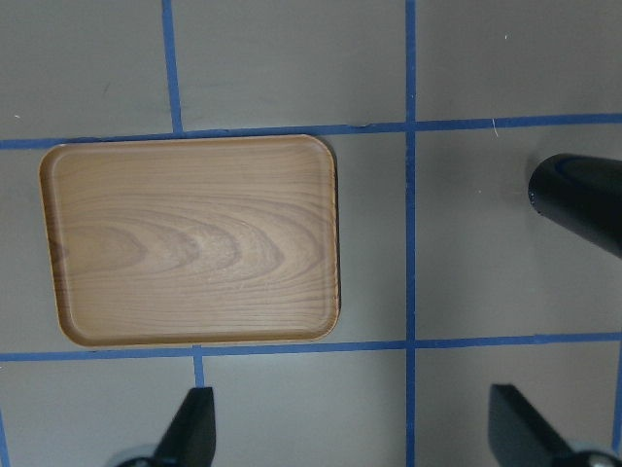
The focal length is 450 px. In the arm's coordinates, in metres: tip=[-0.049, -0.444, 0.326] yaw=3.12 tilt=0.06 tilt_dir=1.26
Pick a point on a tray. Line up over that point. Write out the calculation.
Tray: at (189, 240)
Going straight down, the gripper lands at: (330, 238)
Gap right in the picture ≈ -0.154 m
Gap up in the picture ≈ -0.001 m
Picture right, in the arm's axes = (cos(yaw), sin(yaw)) = (cos(3.12), sin(3.12)) = (-1.000, 0.022)
Picture up, in the arm's axes = (-sin(yaw), cos(yaw)) = (-0.022, -1.000)
Move = gap right * picture right + gap up * picture up = -0.154 * (-1.000, 0.022) + (-0.001) * (-0.022, -1.000) = (0.154, -0.002) m
Target = tip + move = (-0.049, -0.444) + (0.154, -0.002) = (0.105, -0.446) m
Length of the move = sqrt(0.154^2 + (-0.002)^2) = 0.154 m
Already lined up (within 0.02 m)? 0.154 >= 0.02, so no
